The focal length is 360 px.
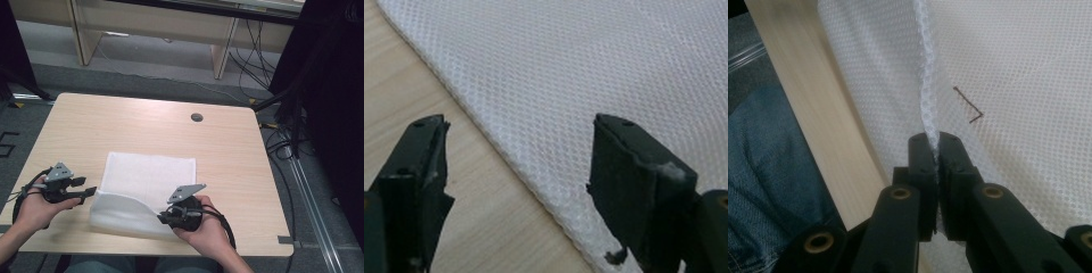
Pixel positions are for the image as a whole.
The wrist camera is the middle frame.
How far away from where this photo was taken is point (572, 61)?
20.4 cm

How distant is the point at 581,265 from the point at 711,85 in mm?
133

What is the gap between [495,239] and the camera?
0.143 meters

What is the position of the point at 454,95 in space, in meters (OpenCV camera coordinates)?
(-0.047, -0.021, 0.175)

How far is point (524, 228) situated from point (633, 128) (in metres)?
0.074

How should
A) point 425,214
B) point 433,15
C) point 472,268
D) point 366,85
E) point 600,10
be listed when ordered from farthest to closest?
1. point 600,10
2. point 433,15
3. point 366,85
4. point 472,268
5. point 425,214

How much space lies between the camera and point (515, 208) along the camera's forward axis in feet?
0.498

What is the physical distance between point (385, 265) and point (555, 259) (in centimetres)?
10.0

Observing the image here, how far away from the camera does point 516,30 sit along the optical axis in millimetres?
209

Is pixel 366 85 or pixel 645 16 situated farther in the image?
pixel 645 16

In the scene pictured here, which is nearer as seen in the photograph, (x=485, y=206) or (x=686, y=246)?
(x=686, y=246)

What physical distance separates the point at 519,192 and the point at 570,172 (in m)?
0.025

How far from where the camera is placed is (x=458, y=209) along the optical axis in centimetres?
14.5

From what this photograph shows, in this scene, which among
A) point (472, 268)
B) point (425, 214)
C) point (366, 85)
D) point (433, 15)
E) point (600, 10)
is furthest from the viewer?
point (600, 10)

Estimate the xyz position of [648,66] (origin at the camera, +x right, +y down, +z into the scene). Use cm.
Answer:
(5.9, -4.1, 21.5)

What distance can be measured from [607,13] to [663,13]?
1.56 inches

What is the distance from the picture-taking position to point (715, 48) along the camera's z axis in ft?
0.780

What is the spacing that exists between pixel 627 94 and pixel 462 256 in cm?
12.1

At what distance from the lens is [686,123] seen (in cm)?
19.8

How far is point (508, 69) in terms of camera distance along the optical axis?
0.626 ft

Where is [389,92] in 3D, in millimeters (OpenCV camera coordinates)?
(-79, -22, 167)

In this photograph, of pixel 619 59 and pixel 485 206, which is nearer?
pixel 485 206

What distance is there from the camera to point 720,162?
0.189 m
